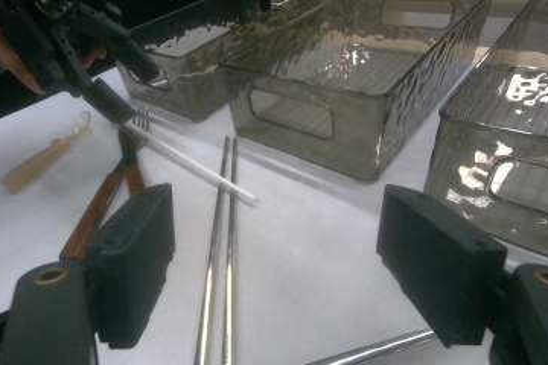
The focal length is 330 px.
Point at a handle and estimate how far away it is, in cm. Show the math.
Location: (28, 171)
Endpoints: (6, 187), (68, 143)
Apparent size = √((68 - 6)² + (187 - 143)²) = 76 px
Real size ≈ 7.7 cm
Distance from the camera = focal length × real size / apparent size = 330 × 7.7 / 76 = 33.4 cm
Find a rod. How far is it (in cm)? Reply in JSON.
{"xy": [204, 318], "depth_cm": 19.7}
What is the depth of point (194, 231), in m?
0.251
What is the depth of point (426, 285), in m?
0.080
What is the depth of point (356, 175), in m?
0.259
